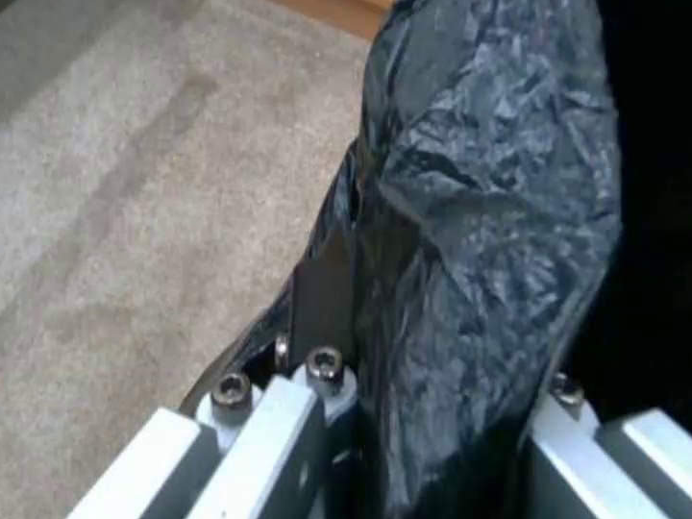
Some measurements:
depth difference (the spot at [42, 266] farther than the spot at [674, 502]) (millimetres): 401
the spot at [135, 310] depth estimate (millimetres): 468
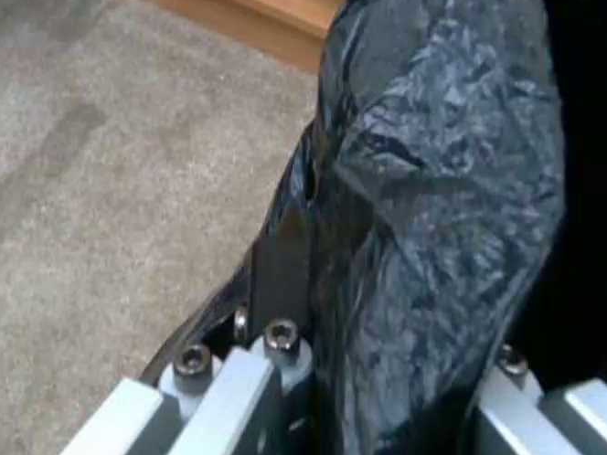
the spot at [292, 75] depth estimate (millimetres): 658
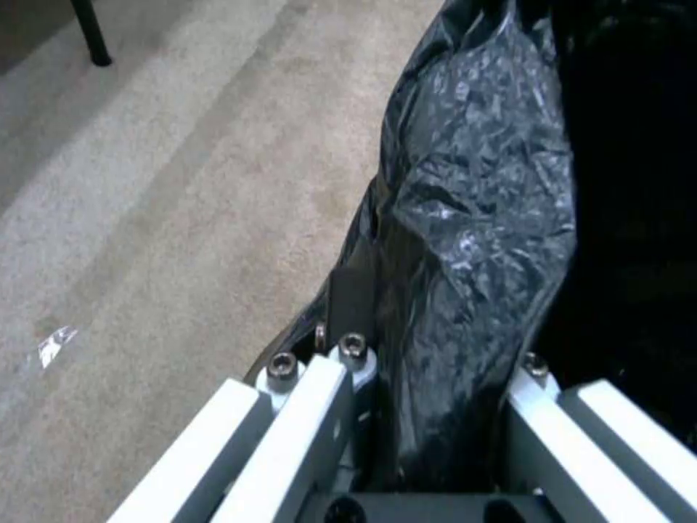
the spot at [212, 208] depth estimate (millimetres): 491
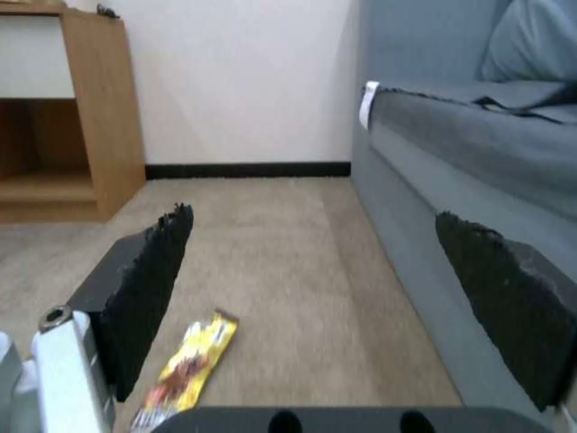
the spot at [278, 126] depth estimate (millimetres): 1145
